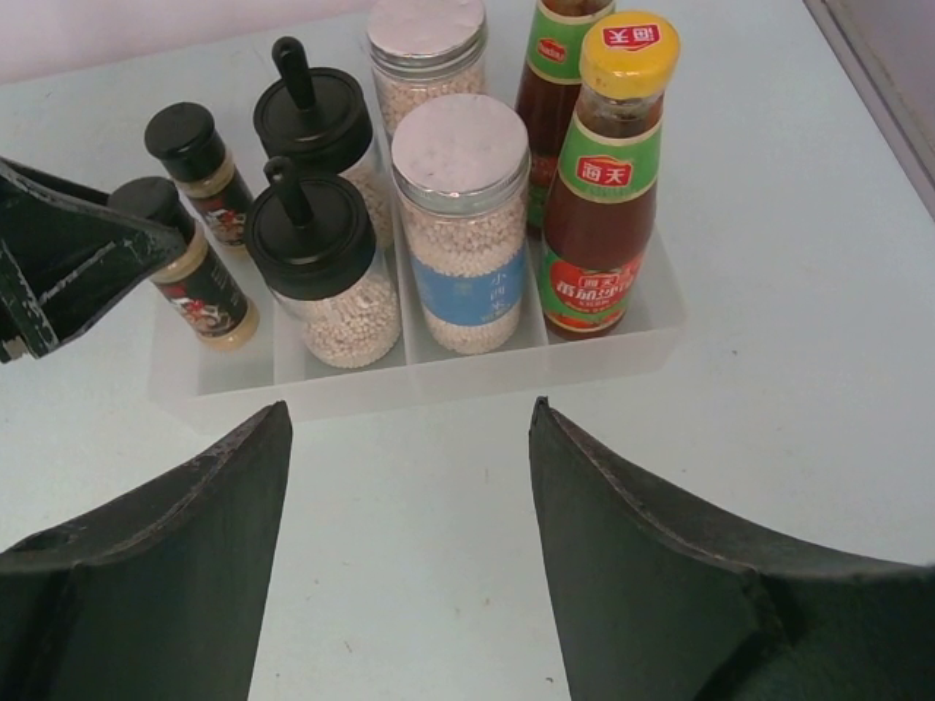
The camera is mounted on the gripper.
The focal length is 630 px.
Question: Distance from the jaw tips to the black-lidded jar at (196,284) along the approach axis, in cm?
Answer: 15.3cm

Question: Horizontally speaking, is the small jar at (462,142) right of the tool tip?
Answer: Yes

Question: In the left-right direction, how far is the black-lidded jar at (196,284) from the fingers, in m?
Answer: 0.112m left

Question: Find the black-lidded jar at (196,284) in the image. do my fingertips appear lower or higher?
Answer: Lower

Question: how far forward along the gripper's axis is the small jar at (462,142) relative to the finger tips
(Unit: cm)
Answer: 14.9cm

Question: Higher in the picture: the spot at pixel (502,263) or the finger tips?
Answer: The spot at pixel (502,263)

